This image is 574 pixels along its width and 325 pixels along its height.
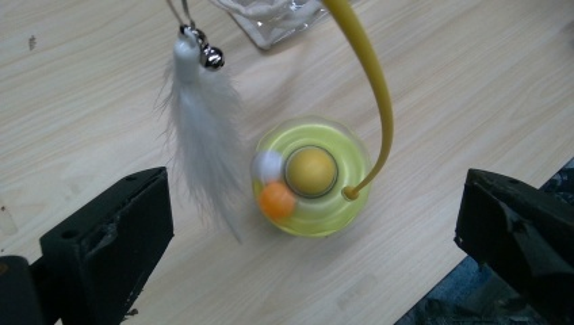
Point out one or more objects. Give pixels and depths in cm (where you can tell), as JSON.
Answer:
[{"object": "toy", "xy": [310, 178], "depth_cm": 19.4}, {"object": "small bell", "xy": [211, 57]}, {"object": "white feather", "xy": [203, 127]}, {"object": "curved yellow stalk", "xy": [375, 87]}]

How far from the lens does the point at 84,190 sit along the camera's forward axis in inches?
9.38

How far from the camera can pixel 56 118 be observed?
0.25m

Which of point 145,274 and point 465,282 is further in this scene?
point 465,282

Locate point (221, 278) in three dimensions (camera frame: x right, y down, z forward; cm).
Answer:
(-5.2, 9.1, 23.0)

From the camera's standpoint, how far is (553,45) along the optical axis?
1.101 ft

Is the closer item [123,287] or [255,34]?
[123,287]

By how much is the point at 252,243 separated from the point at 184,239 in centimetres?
5.4

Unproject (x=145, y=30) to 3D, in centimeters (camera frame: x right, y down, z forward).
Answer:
(-13.8, -12.9, 28.5)

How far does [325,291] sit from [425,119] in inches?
7.42

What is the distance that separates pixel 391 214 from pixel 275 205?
12.0 cm

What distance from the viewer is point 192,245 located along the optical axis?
0.771 ft

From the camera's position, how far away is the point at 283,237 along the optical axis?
244 millimetres

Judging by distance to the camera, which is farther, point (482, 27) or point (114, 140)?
point (482, 27)

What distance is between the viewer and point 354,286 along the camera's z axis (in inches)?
9.40

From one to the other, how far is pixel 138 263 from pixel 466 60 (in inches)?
14.24

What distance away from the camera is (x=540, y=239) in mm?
63

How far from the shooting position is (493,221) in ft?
0.25
